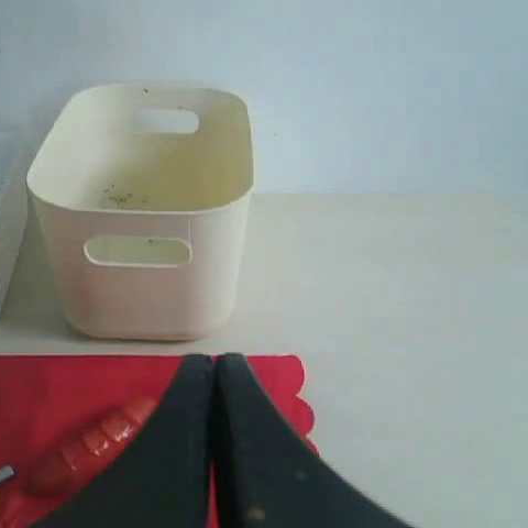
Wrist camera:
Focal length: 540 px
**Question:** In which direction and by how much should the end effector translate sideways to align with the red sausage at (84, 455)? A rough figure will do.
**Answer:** 8 cm to the left

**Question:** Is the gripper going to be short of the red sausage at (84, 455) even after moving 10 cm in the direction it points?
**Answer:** Yes

